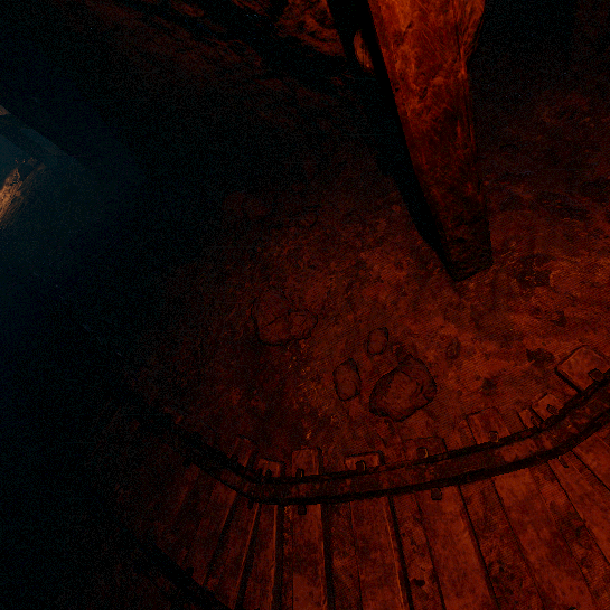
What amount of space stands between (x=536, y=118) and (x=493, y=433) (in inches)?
91.2

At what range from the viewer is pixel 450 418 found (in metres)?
2.11

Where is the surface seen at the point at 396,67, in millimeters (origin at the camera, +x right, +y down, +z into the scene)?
(285, -733, 1084)

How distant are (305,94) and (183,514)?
137 inches

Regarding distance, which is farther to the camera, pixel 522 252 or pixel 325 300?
pixel 325 300

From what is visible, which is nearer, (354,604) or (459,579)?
(459,579)

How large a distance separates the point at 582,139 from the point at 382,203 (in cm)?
141

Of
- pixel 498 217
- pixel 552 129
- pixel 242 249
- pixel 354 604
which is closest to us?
pixel 354 604

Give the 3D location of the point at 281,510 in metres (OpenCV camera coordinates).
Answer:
(-0.14, 1.30, 2.30)

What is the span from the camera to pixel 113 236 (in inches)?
187

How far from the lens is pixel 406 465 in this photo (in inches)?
77.8

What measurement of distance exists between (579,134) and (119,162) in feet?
18.0

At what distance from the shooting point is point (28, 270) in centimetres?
555

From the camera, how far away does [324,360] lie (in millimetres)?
2582

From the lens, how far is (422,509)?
73.8 inches

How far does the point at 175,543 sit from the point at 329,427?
52.5 inches

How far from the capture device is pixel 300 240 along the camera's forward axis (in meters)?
3.04

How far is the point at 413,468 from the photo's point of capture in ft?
6.19

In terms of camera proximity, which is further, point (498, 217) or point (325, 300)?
point (325, 300)

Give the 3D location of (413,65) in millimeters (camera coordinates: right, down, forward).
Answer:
(338, -742, 1085)

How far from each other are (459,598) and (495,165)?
2.63m

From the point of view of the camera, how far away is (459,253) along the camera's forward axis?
203 centimetres

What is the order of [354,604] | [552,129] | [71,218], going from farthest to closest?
[71,218], [552,129], [354,604]
